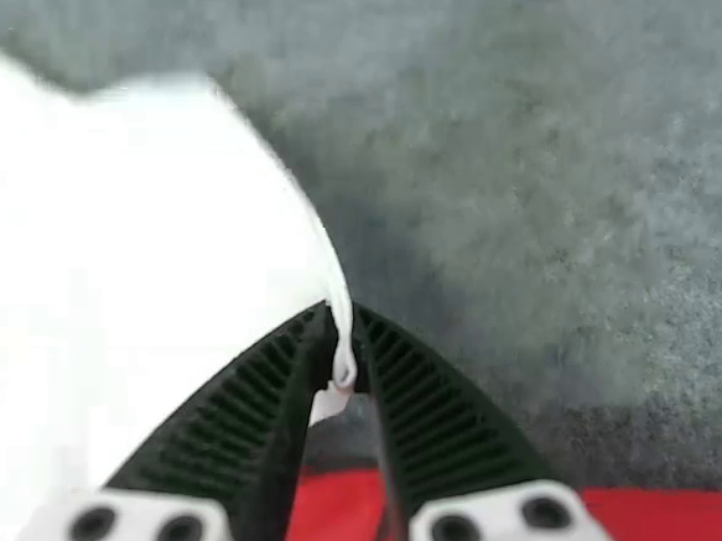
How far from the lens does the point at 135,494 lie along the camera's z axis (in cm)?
7.9

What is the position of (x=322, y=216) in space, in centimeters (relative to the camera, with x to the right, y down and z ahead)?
(-1.2, -1.7, 17.3)

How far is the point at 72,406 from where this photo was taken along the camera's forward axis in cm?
15.5

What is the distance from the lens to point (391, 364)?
0.383ft

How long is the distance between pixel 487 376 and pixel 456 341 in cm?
1.4

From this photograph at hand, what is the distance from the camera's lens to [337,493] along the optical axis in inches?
5.88

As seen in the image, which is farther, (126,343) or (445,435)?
(126,343)

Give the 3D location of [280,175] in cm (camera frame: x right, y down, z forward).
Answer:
(-2.5, -2.9, 17.1)

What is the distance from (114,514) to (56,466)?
0.300 ft

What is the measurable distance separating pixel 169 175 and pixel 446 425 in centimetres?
11.8

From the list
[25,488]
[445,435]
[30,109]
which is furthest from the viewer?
[30,109]

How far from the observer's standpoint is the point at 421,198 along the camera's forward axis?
17.8 centimetres

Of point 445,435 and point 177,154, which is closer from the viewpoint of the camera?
point 445,435

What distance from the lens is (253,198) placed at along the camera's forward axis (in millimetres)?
169

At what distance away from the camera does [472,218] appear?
7.06 inches

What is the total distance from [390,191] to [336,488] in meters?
0.088

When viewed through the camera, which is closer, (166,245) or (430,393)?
(430,393)

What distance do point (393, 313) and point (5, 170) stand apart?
0.124m

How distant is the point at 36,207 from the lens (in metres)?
0.166

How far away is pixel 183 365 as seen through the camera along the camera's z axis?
15.9 cm

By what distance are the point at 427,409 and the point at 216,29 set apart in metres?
0.139

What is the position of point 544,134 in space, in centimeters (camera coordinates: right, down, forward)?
(6.1, -4.5, 18.6)

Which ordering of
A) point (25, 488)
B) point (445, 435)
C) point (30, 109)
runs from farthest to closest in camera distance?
1. point (30, 109)
2. point (25, 488)
3. point (445, 435)
